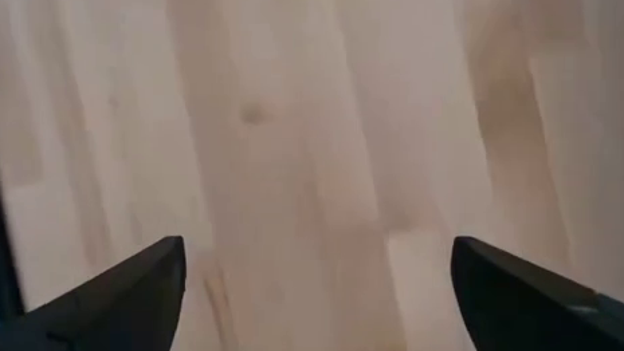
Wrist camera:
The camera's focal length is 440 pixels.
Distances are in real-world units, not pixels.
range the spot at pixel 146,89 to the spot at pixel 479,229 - 0.304 m
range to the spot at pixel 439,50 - 0.363 m
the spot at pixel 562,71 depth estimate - 0.360 m
